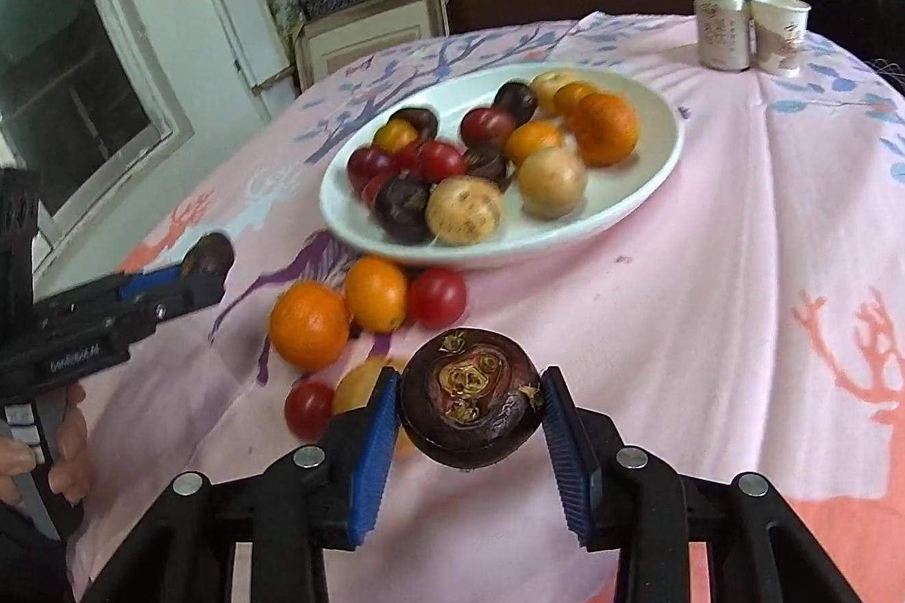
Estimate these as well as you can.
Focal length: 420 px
Prompt: If a pointer landed on the paper cup when it was meant for the dark fruit at pixel (471,399), which direction would correct it, left or right?
Response: left

Prompt: Scanning this photo from bottom to top, which of the dark fruit at pixel (471,399) or the paper cup do you reach last?
Response: the paper cup

Prompt: Using column numbers that increase to the right, is the column of the paper cup the smaller number compared with the dark fruit at pixel (471,399)?
Response: no

Prompt: If the image were displayed upside down on a monitor, which of the dark fruit at pixel (471,399) or the paper cup would a viewer see further up the screen?
Response: the dark fruit

Prompt: Would the paper cup take up more of the picture if it were relocated to the dark fruit at pixel (471,399)'s position?
Response: yes

